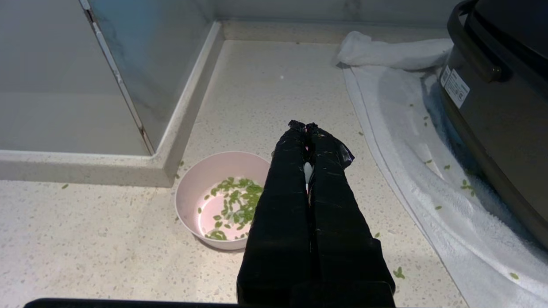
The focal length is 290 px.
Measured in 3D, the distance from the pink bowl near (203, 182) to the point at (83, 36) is 18.8 cm.
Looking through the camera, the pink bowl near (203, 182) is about 35.3 cm away.
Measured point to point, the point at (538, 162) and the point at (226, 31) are 58.1 cm apart.
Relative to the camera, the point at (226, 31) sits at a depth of 63.7 cm.
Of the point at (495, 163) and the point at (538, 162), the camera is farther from the point at (495, 163).
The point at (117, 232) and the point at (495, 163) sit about 44.0 cm from each other.
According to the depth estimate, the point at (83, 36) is 24.2 cm from the camera.
